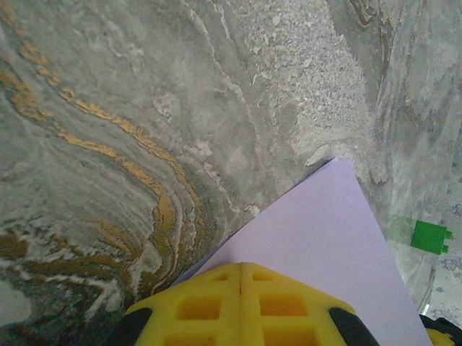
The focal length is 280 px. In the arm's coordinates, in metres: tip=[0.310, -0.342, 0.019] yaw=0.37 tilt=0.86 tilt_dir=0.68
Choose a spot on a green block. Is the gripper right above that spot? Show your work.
Green block: at (429, 237)
Where the gripper would land: (231, 276)
Error right in the picture ≈ 0.299 m
Error up in the picture ≈ -0.085 m, after correcting for the viewing angle (in raw pixels, the point is above the landing spot)
Picture right, in the arm's axes = (cos(yaw), sin(yaw)) = (cos(0.37), sin(0.37)) = (0.932, 0.362)
Picture up, in the arm's axes = (-sin(yaw), cos(yaw)) = (-0.362, 0.932)
Move = error right × picture right + error up × picture up = 0.299 × (0.932, 0.362) + (-0.085) × (-0.362, 0.932) = (0.309, 0.029) m
Goal = tip + move = (0.310, -0.342) + (0.309, 0.029) = (0.619, -0.313) m
Length of the move = √(0.309² + 0.029²) = 0.310 m
Lined up (within 0.02 m)? 0.310 ≥ 0.02, so no
